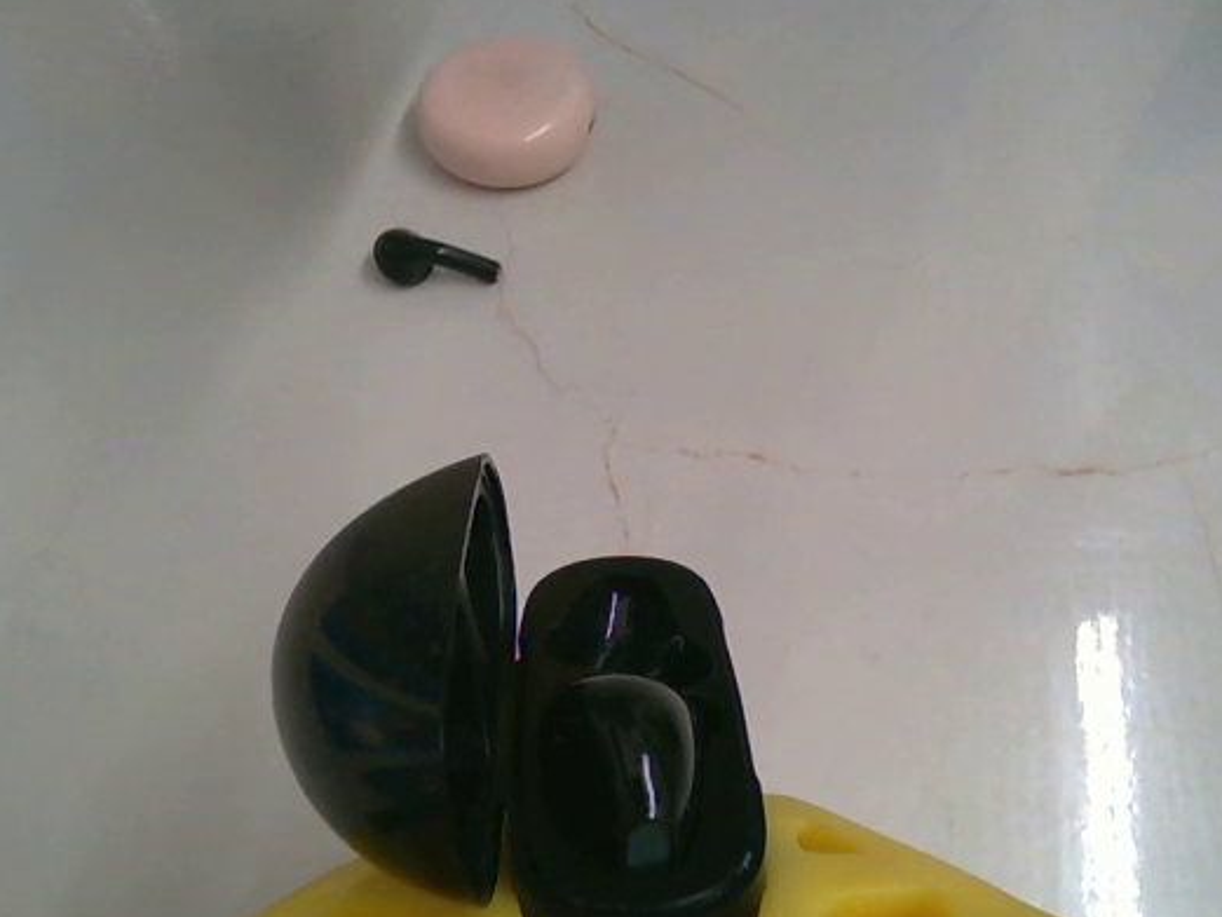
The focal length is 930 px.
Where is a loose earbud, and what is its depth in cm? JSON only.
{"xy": [437, 259], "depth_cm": 23.7}
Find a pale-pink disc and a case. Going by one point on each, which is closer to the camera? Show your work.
Pale-pink disc: at (507, 111), depth ≈ 24.8 cm
Case: at (627, 878), depth ≈ 6.6 cm
Comparison: 6.6 < 24.8
Answer: case
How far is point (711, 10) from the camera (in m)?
0.298
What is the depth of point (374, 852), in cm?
6.4
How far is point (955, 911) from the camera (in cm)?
6.5
